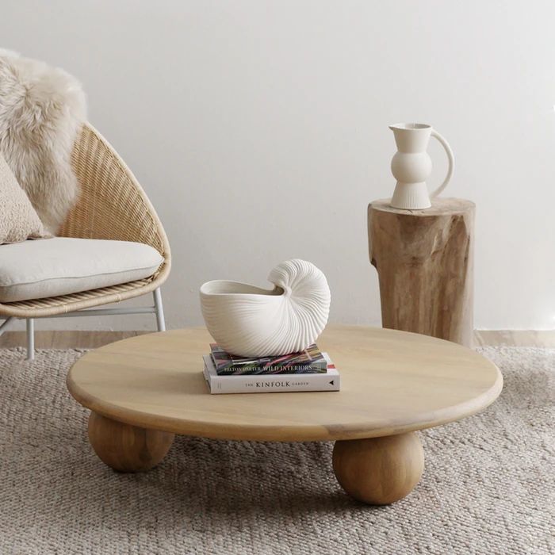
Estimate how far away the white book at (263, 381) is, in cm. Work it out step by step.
Endpoints: (203, 375), (338, 371)
True span: about 32.3 cm
Apparent span = sqrt((338 - 203)^2 + (375 - 371)^2) = 135 px
Focal length: about 1650 px
Depth = focal length * true span / apparent span = 1650 * 32.3 / 135 = 394.8 cm
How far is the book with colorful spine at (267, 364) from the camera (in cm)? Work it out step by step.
Endpoints: (210, 360), (324, 361)
True span: about 27.4 cm
Apparent span = sqrt((324 - 210)^2 + (361 - 360)^2) = 114 px
Depth = focal length * true span / apparent span = 1650 * 27.4 / 114 = 396.6 cm
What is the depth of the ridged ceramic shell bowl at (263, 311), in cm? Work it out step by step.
Endpoints: (199, 301), (331, 301)
True span: about 32.0 cm
Apparent span = 331 - 199 = 132 px
Depth = focal length * true span / apparent span = 1650 * 32.0 / 132 = 400.0 cm
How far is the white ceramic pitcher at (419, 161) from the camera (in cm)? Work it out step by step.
Endpoints: (421, 123), (421, 210)
True span: about 26.5 cm
Apparent span = 210 - 123 = 87 px
Depth = focal length * true span / apparent span = 1650 * 26.5 / 87 = 502.6 cm
